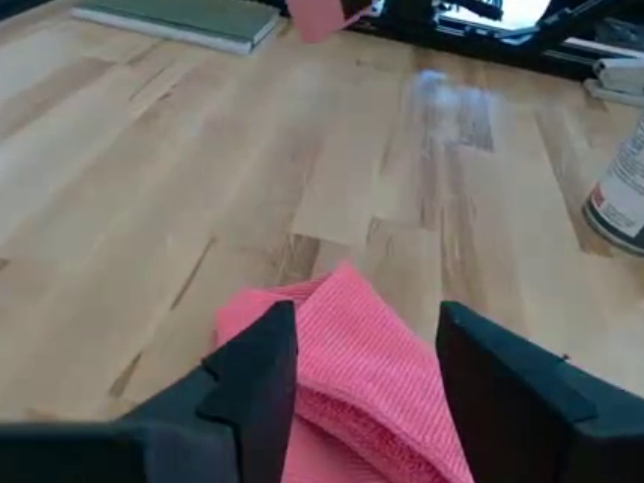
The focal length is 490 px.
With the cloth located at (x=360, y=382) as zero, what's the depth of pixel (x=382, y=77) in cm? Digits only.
31
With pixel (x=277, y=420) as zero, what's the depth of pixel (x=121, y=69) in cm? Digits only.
33
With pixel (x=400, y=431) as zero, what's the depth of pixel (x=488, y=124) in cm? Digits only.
28
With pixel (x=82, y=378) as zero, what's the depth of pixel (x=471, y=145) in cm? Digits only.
20
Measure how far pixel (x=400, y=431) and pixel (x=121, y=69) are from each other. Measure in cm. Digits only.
38
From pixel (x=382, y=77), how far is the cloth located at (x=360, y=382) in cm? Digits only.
38
